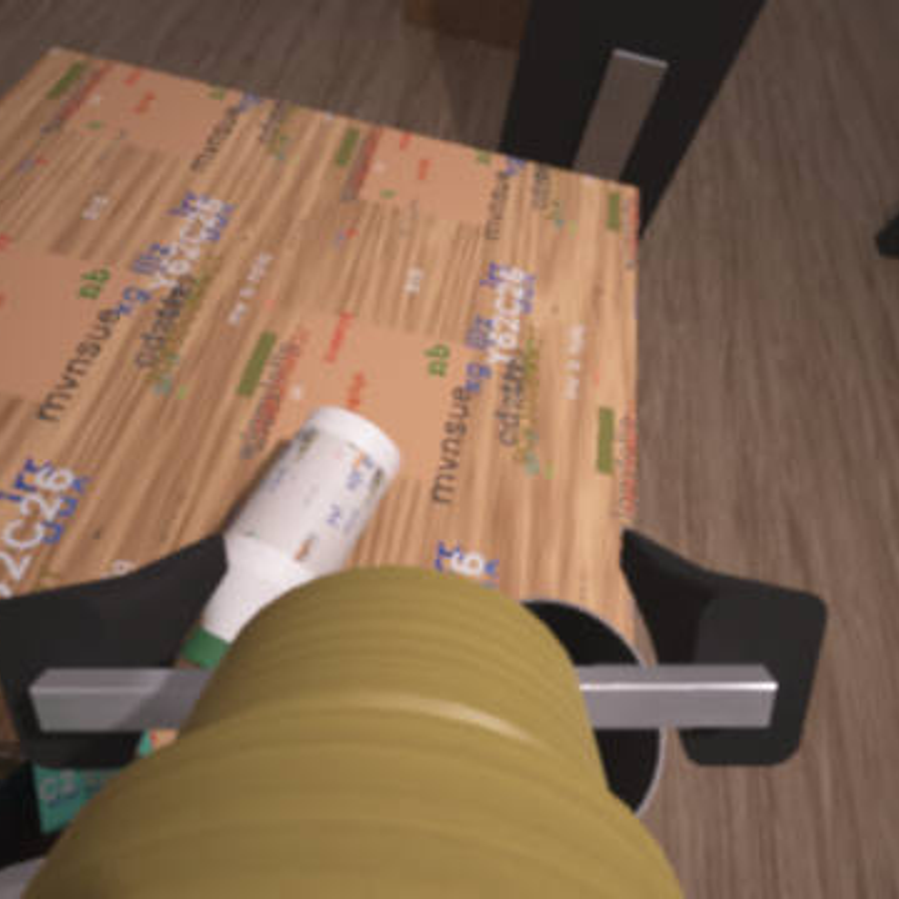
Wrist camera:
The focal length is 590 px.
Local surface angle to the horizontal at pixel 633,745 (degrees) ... 85 degrees
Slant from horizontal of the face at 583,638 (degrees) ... 85 degrees
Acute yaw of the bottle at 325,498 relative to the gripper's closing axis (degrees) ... 66 degrees
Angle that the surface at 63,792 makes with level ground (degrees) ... 0 degrees
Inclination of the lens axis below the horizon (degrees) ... 60 degrees
